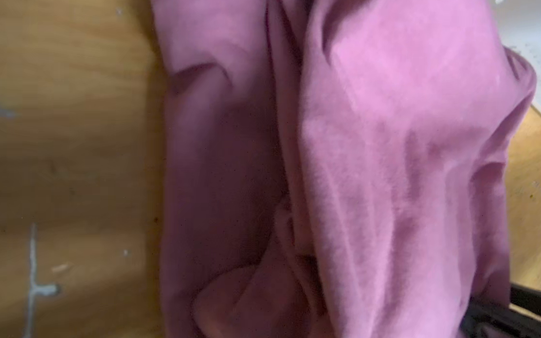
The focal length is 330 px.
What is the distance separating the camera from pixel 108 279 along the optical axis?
10.8 centimetres

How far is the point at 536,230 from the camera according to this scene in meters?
0.371

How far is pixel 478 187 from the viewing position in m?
0.161

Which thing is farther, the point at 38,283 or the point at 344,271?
the point at 38,283

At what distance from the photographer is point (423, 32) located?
10.7 centimetres

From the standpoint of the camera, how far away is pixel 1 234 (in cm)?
9.7

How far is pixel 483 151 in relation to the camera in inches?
6.13

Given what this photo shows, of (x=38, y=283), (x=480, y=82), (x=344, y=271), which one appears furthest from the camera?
(x=480, y=82)

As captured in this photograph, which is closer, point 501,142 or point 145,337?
point 145,337

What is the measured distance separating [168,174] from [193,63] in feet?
0.115

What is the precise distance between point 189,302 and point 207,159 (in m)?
0.045

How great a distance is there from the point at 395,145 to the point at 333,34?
1.82 inches

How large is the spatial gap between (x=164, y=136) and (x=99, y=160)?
0.020m

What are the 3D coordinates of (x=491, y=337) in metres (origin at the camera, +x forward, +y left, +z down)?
(0.158, -0.121, 0.087)

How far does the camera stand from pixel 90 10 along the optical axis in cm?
11.2

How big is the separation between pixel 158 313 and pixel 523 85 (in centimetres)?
19.1

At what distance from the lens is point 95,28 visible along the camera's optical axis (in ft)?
0.369

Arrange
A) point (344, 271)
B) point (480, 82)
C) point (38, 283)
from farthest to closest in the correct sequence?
1. point (480, 82)
2. point (38, 283)
3. point (344, 271)

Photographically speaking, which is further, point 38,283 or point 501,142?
point 501,142

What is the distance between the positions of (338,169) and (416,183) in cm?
4.7

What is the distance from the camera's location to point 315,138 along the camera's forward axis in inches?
3.38

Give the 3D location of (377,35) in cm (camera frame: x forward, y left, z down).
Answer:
(9.9, -3.4, -3.9)

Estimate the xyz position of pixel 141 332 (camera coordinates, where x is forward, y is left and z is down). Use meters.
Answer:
(0.111, 0.040, 0.050)
